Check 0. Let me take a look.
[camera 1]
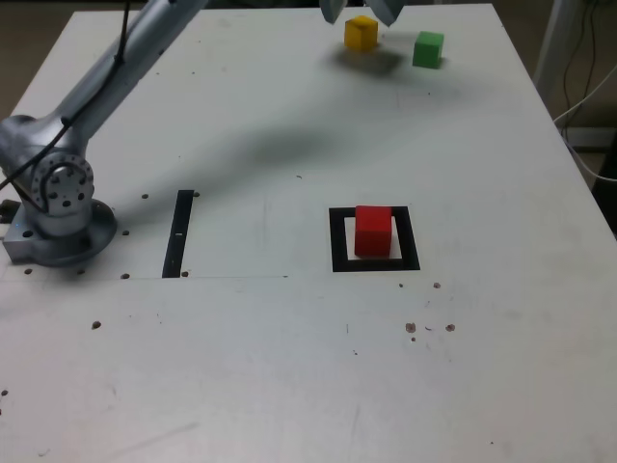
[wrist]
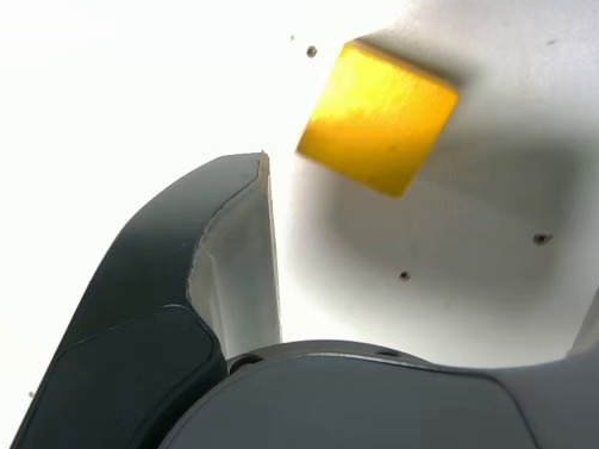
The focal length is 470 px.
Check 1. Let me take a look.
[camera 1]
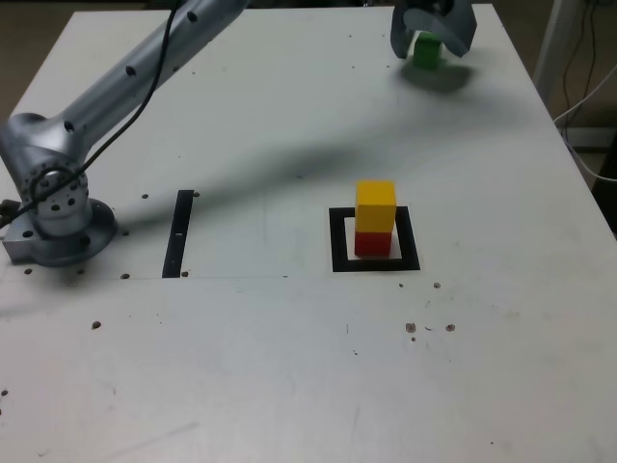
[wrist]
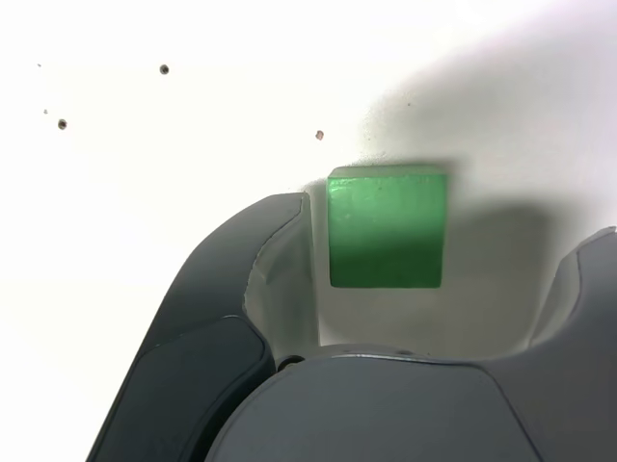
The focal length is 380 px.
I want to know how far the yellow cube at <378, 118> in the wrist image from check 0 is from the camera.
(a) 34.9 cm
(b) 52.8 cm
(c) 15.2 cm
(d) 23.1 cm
(c)
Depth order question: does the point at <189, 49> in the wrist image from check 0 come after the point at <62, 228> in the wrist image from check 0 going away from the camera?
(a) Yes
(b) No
(b)
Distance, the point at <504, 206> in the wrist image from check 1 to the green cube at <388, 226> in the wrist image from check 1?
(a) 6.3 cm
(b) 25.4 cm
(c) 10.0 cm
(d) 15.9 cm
(a)
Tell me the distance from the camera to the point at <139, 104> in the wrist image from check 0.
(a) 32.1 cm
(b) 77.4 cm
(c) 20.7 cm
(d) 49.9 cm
(c)
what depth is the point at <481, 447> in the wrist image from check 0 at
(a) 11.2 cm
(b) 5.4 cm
(b)
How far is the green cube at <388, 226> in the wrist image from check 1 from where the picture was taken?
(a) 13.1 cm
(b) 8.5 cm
(a)
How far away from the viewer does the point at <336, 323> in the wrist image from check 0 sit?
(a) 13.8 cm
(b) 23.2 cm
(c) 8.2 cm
(b)
